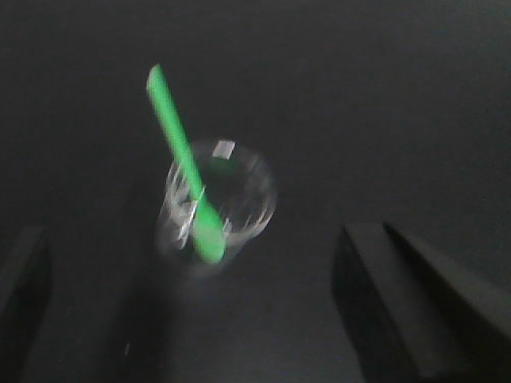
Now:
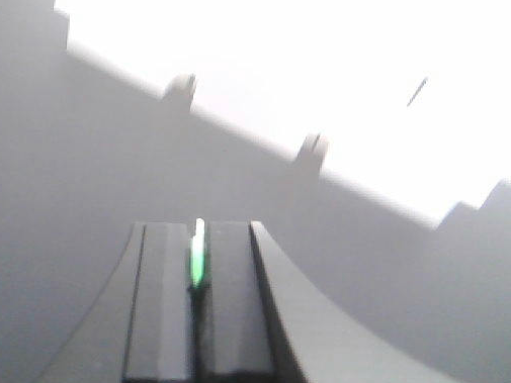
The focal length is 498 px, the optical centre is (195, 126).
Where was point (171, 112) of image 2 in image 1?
out of view
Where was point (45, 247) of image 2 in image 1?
out of view
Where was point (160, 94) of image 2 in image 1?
out of view
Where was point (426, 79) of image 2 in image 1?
out of view
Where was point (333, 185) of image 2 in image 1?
out of view
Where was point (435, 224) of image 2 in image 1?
out of view
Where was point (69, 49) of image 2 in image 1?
out of view
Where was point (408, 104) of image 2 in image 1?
out of view
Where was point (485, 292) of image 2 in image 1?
[495, 5]
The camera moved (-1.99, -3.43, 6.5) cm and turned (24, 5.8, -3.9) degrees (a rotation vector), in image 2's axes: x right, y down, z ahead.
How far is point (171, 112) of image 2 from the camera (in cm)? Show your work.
Match in image 1: out of view, so can't triangulate
Depth ≈ 53.1 cm
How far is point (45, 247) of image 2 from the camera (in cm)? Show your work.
Match in image 1: out of view, so can't triangulate
Depth ≈ 32.7 cm
